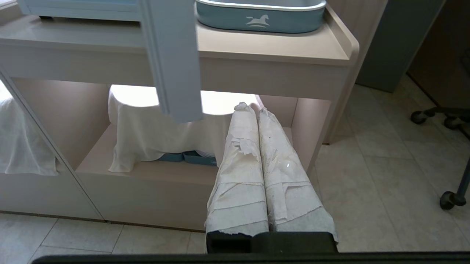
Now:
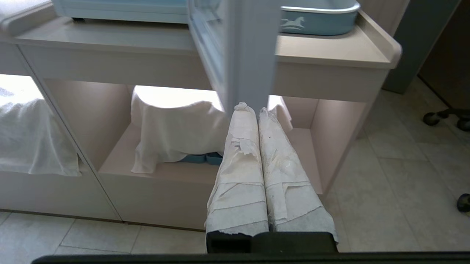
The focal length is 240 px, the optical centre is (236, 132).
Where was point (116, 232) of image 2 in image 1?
[98, 231]
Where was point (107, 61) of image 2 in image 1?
[71, 59]
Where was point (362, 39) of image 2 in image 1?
[328, 36]
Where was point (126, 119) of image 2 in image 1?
[106, 118]
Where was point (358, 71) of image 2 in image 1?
[319, 68]
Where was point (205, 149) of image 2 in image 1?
[182, 147]
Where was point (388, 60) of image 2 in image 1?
[348, 57]
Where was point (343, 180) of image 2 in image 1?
[327, 178]
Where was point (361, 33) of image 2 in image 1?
[328, 30]
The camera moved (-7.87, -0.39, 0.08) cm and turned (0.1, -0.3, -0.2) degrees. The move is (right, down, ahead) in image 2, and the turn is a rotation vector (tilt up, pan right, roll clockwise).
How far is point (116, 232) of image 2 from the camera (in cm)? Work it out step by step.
Same point in image 1: (98, 231)
Lens distortion: small
Corrected for the turn = (98, 231) rotated by (-0.1, 0.3, 0.2) degrees = (99, 231)
Shift in x = 99 − 116 = -17 px
Pixels from centre = 99 − 236 = -137 px
Depth = (focal length × move right − pixels from centre × move ahead) ÷ shift = (240 × (-7.87) − (-137) × 0.08) ÷ (-17) = (-1888.8 − (-10.96)) ÷ (-17) = -1877.84 ÷ (-17) = 110.5 cm
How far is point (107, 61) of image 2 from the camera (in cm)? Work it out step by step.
Same point in image 1: (71, 59)
Lens distortion: small
Corrected for the turn = (71, 59) rotated by (-0.1, 0.3, 0.2) degrees = (73, 59)
Shift in x = 73 − 107 = -34 px
Pixels from centre = 73 − 236 = -163 px
Depth = (focal length × move right − pixels from centre × move ahead) ÷ shift = (240 × (-7.87) − (-163) × 0.08) ÷ (-34) = (-1888.8 − (-13.04)) ÷ (-34) = -1875.76 ÷ (-34) = 55.2 cm
